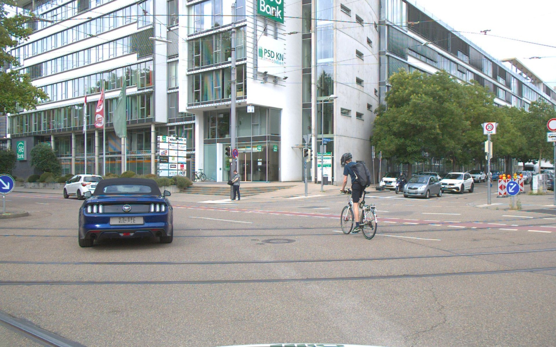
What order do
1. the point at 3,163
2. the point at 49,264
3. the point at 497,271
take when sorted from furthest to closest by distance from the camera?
the point at 3,163
the point at 49,264
the point at 497,271

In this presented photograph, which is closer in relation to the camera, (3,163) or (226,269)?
(226,269)

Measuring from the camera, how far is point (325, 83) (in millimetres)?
42728

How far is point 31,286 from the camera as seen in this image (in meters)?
6.32

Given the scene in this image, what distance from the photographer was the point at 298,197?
30578 mm

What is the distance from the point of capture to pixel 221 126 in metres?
48.7

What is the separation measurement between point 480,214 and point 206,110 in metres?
32.4

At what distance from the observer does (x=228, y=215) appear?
17.0 meters

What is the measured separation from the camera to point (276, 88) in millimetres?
41772

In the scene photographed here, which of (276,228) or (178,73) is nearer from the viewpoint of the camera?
(276,228)

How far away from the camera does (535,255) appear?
8.46 m

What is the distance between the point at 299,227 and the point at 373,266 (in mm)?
5937

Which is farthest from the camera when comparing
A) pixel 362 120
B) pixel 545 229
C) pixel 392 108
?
pixel 362 120

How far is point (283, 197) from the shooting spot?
30868mm

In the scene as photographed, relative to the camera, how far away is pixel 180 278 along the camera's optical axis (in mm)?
6862

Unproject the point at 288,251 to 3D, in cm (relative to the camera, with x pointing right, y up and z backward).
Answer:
(11, -151, -915)

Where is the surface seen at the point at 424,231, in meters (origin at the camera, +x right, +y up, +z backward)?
(3.68, -1.51, -12.10)

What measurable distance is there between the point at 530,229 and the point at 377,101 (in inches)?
1572

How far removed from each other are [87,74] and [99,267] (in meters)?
55.3

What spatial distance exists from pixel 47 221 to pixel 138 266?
9.18m

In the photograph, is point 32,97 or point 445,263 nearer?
point 445,263

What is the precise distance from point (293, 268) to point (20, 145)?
71795mm

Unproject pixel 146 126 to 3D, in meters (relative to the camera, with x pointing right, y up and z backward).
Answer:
(-15.22, 4.69, -52.42)
